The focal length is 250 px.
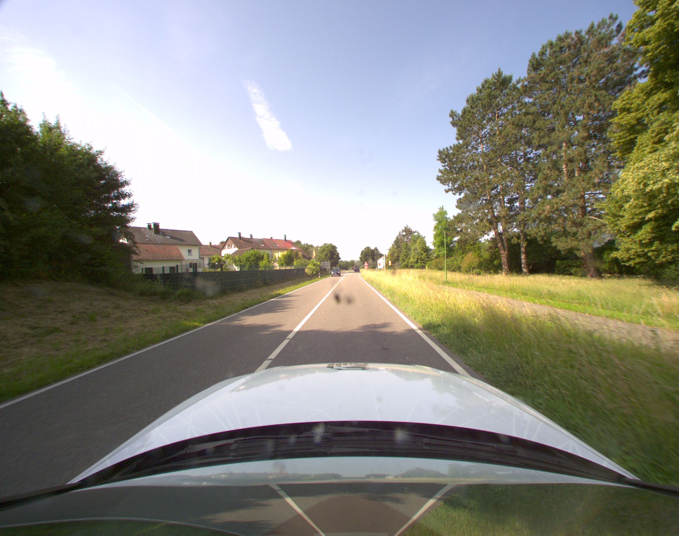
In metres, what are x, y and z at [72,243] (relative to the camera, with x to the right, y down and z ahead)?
(-10.06, -0.84, 9.40)

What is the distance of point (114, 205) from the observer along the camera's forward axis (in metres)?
13.2

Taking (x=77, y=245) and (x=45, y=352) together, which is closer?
(x=45, y=352)

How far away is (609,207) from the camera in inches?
559

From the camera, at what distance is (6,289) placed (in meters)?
7.48

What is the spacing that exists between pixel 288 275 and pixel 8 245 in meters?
23.8

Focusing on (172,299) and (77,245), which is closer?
(77,245)

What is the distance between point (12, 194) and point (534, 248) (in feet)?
133

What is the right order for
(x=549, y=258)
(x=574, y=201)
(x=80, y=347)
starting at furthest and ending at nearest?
(x=549, y=258)
(x=574, y=201)
(x=80, y=347)

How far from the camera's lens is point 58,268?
9260mm

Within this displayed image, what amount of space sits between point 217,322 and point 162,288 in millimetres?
6352

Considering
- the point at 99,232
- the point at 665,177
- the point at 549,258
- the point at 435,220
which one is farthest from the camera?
the point at 435,220

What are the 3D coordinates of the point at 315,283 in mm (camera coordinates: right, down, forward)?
(-3223, 1945, 28729)

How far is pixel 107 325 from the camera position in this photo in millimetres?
7558

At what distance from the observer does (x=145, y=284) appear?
1384 centimetres

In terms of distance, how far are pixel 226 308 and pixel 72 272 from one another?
5.82 m

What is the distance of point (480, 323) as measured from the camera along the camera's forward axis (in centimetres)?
467

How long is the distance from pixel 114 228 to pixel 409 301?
13.3 metres

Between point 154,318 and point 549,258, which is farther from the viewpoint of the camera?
point 549,258

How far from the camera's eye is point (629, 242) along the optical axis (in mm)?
13036

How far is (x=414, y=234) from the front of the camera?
79636 millimetres

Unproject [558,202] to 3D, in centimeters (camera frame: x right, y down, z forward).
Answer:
(1587, -469, 1886)

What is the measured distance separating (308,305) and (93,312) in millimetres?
7084
